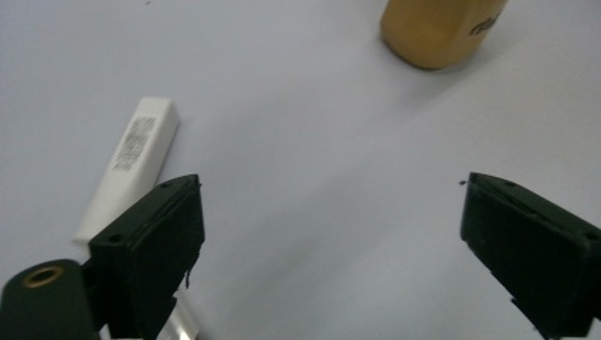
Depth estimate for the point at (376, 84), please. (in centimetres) 21.9 cm.
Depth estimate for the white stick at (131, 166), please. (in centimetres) 15.7 cm.
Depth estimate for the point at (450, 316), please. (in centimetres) 14.5 cm.
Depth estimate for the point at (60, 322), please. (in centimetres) 4.9 cm.
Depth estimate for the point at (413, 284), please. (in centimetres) 15.3 cm.
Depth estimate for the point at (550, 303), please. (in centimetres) 6.5 cm.
